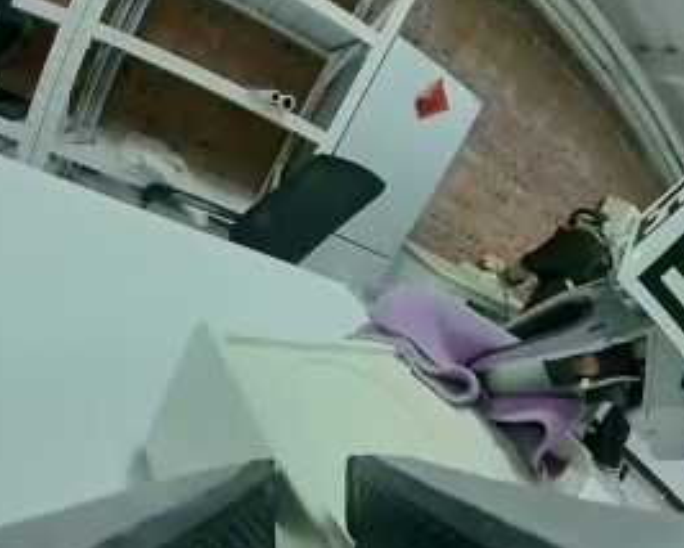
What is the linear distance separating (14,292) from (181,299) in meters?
0.147

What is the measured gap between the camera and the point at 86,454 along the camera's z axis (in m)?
0.160

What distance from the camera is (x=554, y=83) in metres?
2.437

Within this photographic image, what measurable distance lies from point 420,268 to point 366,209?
0.659 meters

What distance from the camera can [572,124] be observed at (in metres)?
2.638

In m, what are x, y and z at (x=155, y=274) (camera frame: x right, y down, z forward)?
(-0.183, 0.000, 0.357)

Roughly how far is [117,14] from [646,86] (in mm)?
3226

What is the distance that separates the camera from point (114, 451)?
17.2 centimetres

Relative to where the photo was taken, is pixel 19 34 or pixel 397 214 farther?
pixel 397 214

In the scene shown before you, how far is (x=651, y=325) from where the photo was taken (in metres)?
0.178

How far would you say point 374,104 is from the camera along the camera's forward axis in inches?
58.60

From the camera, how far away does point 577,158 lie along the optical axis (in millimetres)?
2793

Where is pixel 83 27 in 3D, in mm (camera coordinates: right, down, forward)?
(-834, -814, 987)

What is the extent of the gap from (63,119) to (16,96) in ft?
0.959

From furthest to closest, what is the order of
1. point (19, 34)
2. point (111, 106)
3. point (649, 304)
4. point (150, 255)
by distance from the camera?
point (111, 106) > point (19, 34) > point (150, 255) > point (649, 304)

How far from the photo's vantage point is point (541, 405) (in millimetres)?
233

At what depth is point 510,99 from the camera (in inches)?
93.92

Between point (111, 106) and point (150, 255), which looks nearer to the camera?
point (150, 255)

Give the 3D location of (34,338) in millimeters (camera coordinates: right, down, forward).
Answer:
(-192, 41, 201)

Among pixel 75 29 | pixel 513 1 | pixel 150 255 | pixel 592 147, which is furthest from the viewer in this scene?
pixel 592 147

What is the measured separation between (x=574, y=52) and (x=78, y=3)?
2982 millimetres

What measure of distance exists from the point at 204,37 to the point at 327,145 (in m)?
0.922

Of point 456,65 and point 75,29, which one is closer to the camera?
point 75,29
